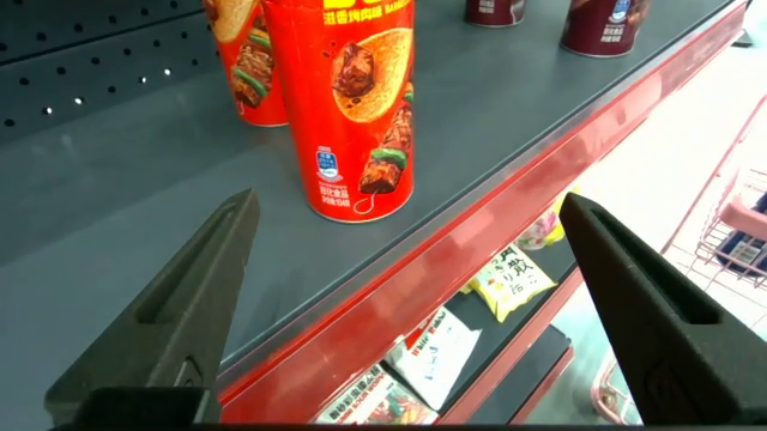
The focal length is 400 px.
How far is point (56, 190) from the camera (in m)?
0.264
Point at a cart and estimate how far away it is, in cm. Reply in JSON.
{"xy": [717, 256], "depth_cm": 59.8}
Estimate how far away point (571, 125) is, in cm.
29.0
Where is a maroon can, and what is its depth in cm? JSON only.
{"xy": [603, 23], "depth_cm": 35.3}
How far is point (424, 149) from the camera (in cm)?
27.6
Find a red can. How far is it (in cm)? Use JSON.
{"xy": [344, 43], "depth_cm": 15.6}
